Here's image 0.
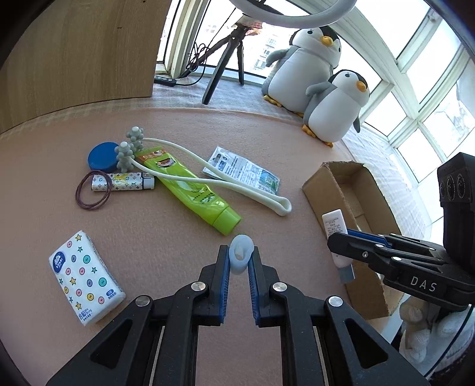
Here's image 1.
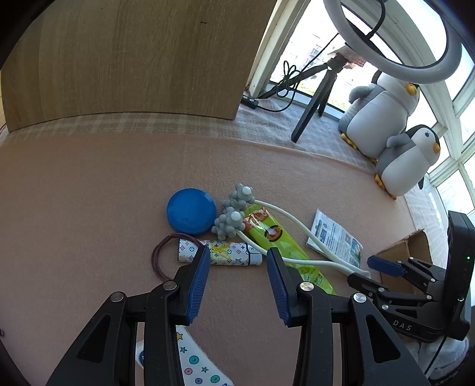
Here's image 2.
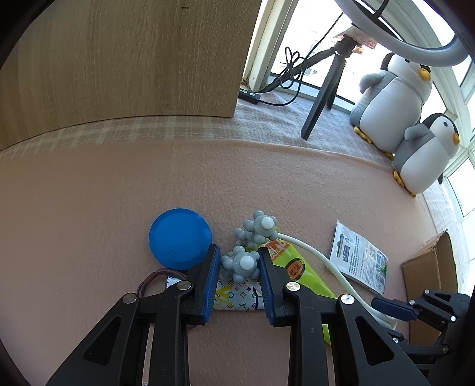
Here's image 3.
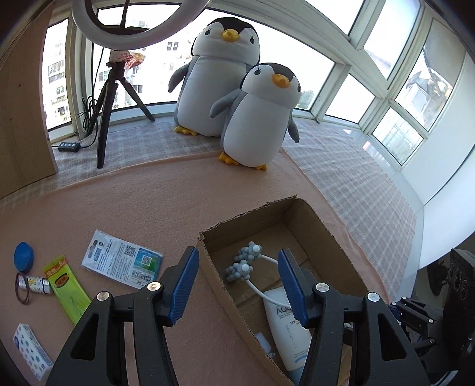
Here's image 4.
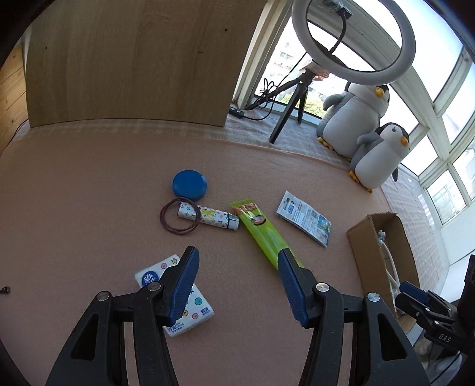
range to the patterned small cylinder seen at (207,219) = 234 millimeters
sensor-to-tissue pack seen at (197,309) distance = 156 millimeters
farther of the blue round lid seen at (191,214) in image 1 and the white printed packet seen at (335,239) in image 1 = the white printed packet
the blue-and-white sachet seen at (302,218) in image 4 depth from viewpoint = 287 millimeters
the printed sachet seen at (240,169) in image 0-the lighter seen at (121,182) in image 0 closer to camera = the lighter
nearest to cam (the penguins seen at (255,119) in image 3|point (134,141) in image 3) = the penguins seen at (255,119) in image 3
